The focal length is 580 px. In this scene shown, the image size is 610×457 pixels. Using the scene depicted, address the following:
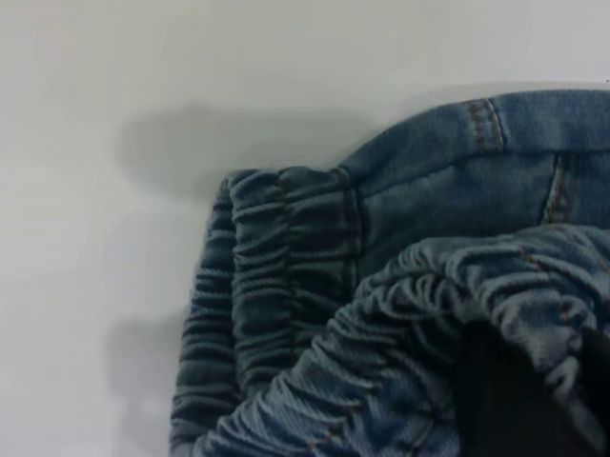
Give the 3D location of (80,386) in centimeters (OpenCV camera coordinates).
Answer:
(-7.9, 5.2, 20.3)

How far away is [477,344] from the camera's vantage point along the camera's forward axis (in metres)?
0.117

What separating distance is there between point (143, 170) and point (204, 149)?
0.88 inches

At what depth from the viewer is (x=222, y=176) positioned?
8.24 inches

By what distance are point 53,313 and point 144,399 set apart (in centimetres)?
4.3

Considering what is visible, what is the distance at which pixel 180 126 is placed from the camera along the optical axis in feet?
0.680

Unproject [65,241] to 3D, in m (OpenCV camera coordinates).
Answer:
(-0.085, 0.002, 0.203)

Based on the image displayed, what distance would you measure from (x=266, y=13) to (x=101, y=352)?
0.435ft

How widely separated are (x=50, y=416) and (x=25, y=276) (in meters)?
0.049

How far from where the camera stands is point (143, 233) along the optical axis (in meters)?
0.206

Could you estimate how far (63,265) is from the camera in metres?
0.203

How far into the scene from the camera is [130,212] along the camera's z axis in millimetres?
206

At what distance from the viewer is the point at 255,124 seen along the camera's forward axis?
0.209 metres

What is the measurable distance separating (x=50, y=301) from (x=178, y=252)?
0.046 metres

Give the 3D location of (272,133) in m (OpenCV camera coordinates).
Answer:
(-0.014, -0.037, 0.211)

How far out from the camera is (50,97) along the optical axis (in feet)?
0.661

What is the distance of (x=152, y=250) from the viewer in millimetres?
206
